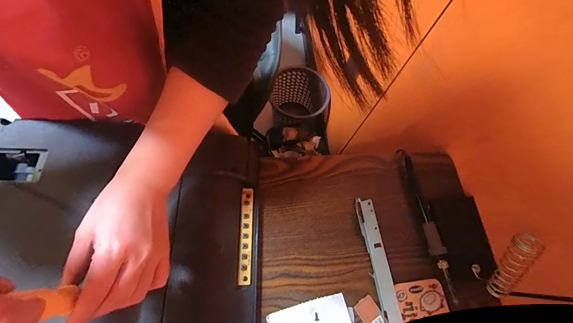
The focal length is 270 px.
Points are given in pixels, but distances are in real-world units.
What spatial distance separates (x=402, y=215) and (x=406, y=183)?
0.162 ft

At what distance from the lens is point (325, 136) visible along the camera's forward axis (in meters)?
1.124

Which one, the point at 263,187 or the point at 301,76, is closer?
the point at 263,187

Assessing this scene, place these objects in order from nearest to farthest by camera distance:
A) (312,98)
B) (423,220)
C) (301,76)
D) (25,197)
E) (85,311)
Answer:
1. (85,311)
2. (25,197)
3. (423,220)
4. (301,76)
5. (312,98)

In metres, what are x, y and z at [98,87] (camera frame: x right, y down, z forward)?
(-0.141, -0.055, 0.199)

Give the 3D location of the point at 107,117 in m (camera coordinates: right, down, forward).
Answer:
(-0.233, -0.057, 0.346)

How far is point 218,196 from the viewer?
1.128 ft

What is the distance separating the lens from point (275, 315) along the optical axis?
1.071 feet

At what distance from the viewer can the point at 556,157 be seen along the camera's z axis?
347mm

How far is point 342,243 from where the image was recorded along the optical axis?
36.6 cm

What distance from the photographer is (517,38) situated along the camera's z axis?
35.9 cm

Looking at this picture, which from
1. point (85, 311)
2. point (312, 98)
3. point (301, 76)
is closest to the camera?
point (85, 311)

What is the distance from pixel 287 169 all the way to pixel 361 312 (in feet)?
0.690

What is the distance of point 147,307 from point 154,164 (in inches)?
6.21

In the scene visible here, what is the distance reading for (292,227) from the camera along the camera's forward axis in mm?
373

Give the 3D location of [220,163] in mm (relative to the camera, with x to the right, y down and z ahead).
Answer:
(-88, 3, 355)

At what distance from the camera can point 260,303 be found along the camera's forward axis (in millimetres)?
331

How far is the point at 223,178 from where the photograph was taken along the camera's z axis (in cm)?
35.2

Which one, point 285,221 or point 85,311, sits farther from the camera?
point 285,221

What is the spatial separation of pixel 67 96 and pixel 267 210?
0.877ft

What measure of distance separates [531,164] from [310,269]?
0.360 meters

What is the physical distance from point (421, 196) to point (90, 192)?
1.394 feet

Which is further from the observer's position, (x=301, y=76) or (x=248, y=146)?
(x=301, y=76)
